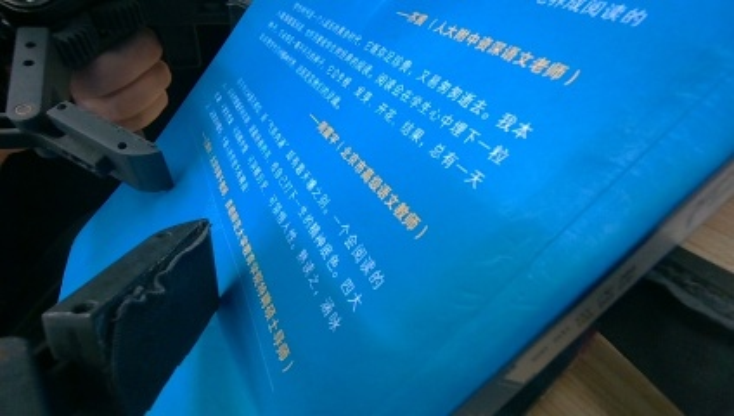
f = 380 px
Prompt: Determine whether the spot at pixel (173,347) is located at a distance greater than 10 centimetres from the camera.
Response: no

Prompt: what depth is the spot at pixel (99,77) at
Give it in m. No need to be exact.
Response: 0.18 metres

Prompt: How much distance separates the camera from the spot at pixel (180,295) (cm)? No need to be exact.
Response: 7 centimetres

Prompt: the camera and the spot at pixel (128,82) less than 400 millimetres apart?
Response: yes

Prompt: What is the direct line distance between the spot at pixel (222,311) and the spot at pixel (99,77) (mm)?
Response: 161 millimetres

